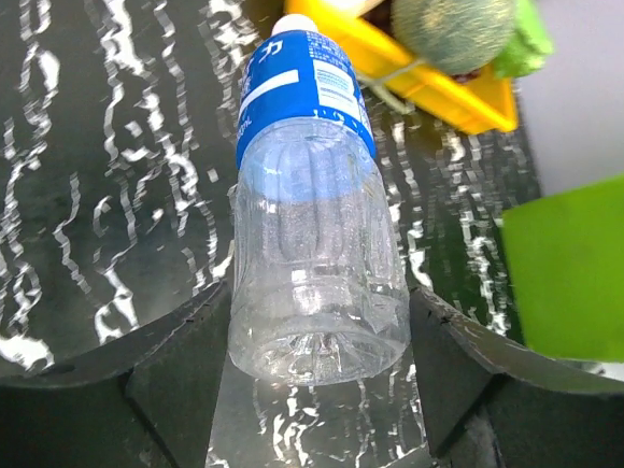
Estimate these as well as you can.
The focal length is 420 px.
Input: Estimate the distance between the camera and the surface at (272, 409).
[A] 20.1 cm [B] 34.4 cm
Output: B
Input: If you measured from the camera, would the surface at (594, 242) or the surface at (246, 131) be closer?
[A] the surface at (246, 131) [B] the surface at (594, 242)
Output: A
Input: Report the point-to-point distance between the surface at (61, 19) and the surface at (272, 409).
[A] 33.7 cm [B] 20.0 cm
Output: A
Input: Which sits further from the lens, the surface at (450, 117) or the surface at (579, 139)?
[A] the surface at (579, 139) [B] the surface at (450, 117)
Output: A
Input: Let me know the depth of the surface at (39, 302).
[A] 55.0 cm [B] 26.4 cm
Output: B
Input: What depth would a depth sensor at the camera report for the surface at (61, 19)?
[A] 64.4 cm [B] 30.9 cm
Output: B
